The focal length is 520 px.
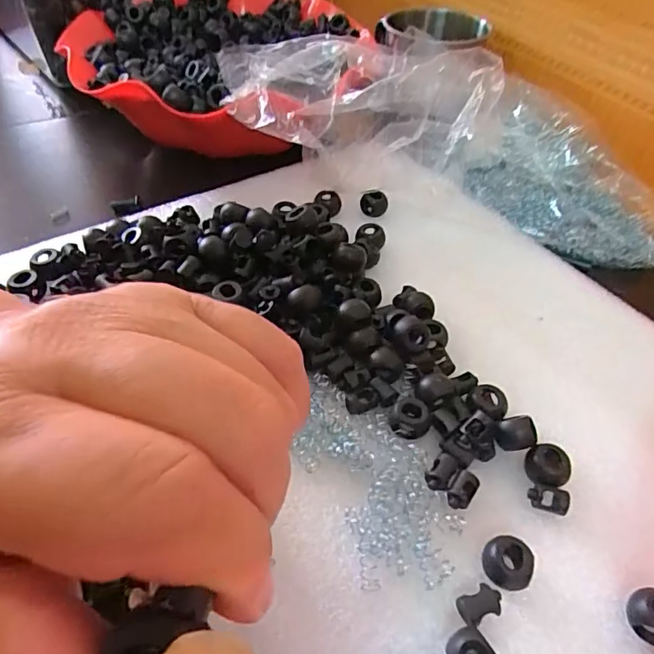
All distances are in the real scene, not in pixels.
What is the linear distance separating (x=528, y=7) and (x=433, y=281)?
0.248 m

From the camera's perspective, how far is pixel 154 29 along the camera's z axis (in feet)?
1.249

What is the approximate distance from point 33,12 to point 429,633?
47.2 cm

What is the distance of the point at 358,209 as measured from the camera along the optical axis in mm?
335

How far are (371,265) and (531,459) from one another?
0.438 feet

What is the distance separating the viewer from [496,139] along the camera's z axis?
0.341 metres

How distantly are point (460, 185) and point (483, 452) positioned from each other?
192 millimetres

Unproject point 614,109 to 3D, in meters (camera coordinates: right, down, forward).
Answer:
(0.197, -0.149, 0.353)

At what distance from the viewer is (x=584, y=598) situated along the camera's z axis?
0.605 ft

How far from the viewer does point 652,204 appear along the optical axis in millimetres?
333

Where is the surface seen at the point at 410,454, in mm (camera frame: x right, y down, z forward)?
(35, 53, 214)

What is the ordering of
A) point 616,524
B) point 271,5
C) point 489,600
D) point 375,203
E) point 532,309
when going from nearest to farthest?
point 489,600 < point 616,524 < point 532,309 < point 375,203 < point 271,5

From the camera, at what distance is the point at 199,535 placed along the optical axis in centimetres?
7.7

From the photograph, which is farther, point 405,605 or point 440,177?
point 440,177

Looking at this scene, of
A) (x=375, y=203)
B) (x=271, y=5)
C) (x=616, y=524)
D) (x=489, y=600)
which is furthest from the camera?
(x=271, y=5)

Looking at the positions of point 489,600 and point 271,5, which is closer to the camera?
point 489,600

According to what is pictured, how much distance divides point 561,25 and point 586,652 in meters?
0.384

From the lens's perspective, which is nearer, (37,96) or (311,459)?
(311,459)

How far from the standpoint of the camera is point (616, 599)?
0.184 m

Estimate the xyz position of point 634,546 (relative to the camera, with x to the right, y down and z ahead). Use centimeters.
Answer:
(11.8, 8.5, 19.9)

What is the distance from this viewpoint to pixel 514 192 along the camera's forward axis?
0.344m

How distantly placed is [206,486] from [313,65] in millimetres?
291

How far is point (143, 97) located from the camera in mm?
311
